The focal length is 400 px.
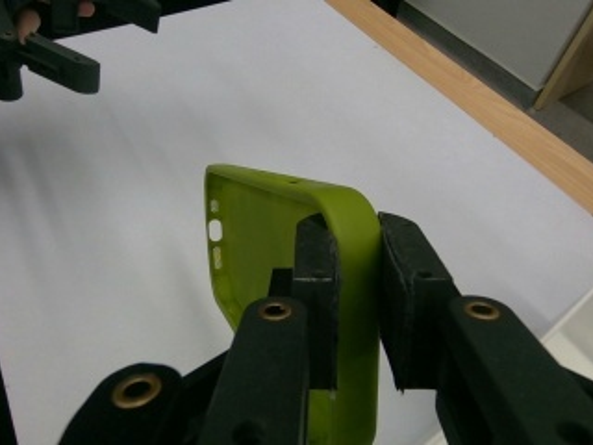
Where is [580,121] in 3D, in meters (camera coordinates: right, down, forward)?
(1.043, -0.370, 1.411)

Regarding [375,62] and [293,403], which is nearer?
[293,403]

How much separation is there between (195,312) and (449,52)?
5.490ft

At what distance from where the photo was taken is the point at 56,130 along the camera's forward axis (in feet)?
1.390

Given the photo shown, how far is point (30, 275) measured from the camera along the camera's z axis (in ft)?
1.077

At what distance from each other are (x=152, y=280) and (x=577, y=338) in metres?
0.338

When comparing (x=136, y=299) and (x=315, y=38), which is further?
(x=315, y=38)

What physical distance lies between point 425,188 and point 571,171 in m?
0.194

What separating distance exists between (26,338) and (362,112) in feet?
1.245

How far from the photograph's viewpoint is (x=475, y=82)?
53.8 cm

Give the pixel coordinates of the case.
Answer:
(245, 251)

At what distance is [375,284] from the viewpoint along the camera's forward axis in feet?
0.291

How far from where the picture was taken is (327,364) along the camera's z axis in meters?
0.075

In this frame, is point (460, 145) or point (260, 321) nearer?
point (260, 321)

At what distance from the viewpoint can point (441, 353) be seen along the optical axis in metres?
0.070

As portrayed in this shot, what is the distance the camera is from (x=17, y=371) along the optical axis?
0.286 m

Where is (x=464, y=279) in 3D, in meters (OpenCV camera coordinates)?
(0.144, 0.048, 0.337)

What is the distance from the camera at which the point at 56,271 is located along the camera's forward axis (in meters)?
0.331
